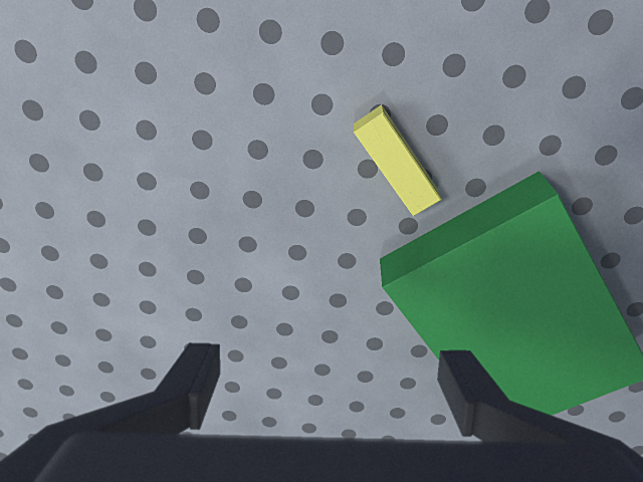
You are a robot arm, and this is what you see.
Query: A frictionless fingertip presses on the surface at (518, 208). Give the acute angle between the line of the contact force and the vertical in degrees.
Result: 89
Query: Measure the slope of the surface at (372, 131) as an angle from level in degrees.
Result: 0
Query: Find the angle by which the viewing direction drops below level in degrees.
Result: 60
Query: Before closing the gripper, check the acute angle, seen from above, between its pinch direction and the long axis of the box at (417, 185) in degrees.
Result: 52
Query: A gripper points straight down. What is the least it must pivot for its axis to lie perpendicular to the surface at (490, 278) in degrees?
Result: 0
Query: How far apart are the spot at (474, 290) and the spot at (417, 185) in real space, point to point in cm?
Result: 7.4
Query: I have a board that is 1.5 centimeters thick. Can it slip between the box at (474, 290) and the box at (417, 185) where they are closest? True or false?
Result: True
